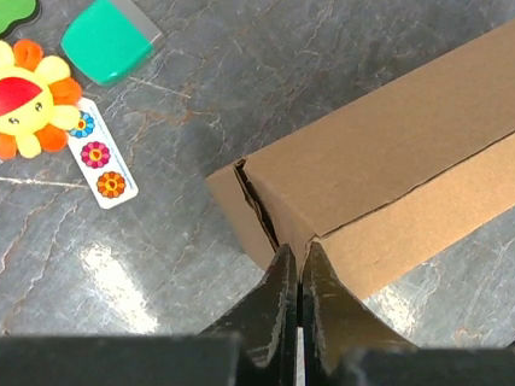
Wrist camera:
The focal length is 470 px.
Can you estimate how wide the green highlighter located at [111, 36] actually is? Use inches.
About 2.0 inches, judging by the image.

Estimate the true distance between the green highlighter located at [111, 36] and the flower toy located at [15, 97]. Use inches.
It comes to 2.6 inches.

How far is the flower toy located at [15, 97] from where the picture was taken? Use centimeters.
Close to 27.3 centimeters.

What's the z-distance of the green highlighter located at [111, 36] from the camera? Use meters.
Its depth is about 0.287 meters.

